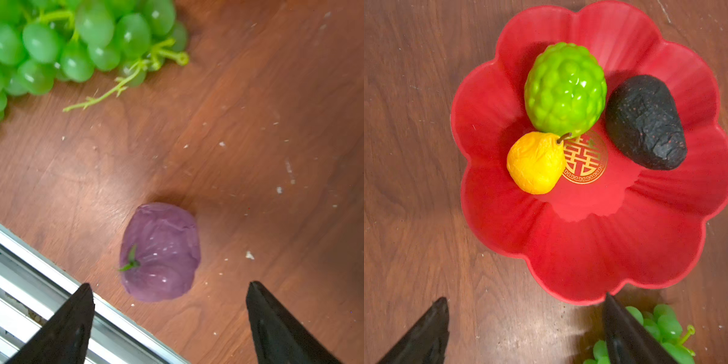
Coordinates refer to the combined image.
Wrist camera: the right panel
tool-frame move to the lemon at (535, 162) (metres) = right 0.009, up 0.027, forward 0.099
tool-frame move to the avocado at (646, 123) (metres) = right 0.106, up 0.054, forward 0.121
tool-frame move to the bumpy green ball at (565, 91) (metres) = right 0.033, up 0.078, forward 0.116
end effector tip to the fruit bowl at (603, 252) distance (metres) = 0.124
